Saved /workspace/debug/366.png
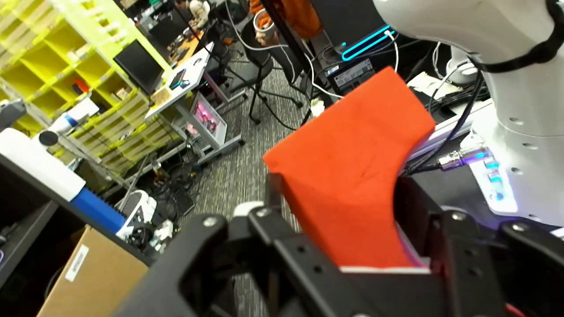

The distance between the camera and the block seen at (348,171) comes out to 15.0 cm.
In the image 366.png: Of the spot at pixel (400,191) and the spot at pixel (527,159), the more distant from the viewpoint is the spot at pixel (527,159).
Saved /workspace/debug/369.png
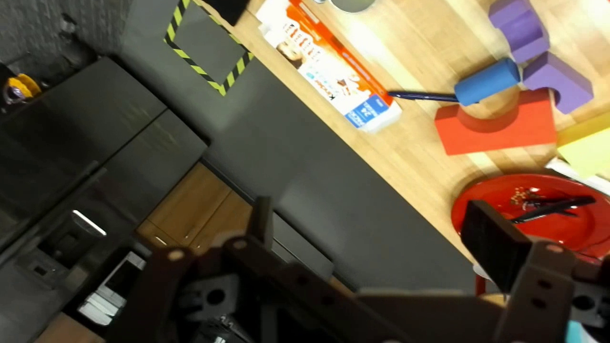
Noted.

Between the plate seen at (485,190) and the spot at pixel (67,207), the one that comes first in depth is the plate seen at (485,190).
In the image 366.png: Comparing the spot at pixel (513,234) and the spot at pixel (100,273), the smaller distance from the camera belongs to the spot at pixel (513,234).
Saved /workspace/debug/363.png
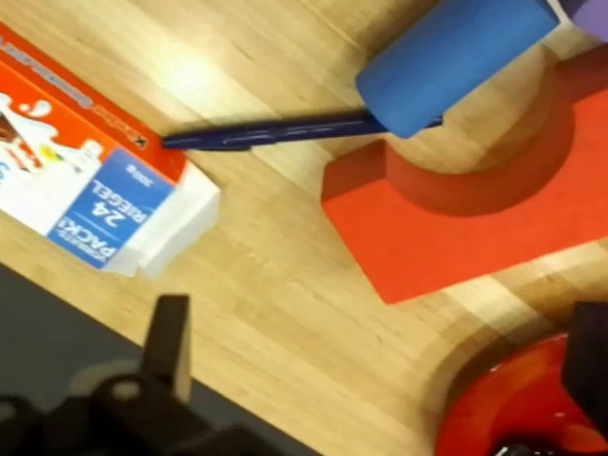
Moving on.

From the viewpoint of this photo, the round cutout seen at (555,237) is 32.3 cm away.
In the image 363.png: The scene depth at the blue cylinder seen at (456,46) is 28.0 cm.
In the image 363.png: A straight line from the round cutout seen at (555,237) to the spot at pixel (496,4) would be 11.2 cm long.
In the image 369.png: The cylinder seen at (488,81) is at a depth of 47.7 cm.
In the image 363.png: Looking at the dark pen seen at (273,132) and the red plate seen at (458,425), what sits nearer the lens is the dark pen.
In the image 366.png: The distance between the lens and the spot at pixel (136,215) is 311.8 cm.
